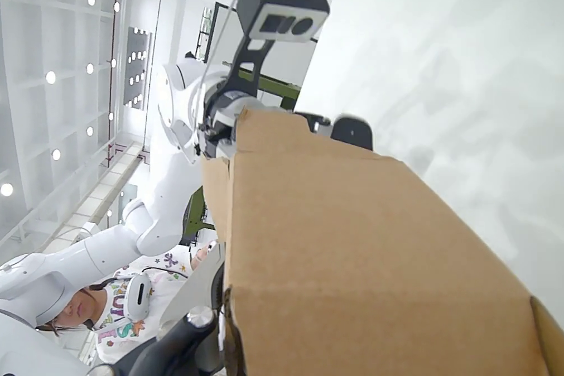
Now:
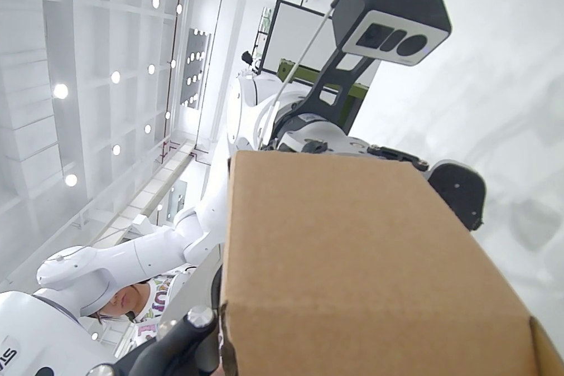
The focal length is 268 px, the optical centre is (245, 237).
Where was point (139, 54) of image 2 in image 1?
[75, 53]
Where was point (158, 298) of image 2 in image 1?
[116, 302]
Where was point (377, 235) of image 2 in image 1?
moved
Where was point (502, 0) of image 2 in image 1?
[399, 15]
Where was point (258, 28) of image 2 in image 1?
[199, 28]
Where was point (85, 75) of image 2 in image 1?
[16, 75]
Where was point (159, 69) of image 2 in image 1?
[98, 68]
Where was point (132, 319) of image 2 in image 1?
[91, 327]
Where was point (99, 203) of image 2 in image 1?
[40, 213]
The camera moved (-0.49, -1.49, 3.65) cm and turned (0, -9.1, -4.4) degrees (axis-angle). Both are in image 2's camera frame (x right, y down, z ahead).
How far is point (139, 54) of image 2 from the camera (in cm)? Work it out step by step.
Match in image 1: (75, 53)
Lens distortion: too large to triangulate
Estimated depth ~ 534.2 cm
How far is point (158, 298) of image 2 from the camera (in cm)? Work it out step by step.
Match in image 1: (116, 302)
Lens distortion: small
Without the rotation = (116, 302) rotated by (0, 9.1, 4.4) degrees = (161, 290)
Parallax in y = 290 - 298 = -8 px, too small to triangulate
Estimated depth ~ 91.1 cm
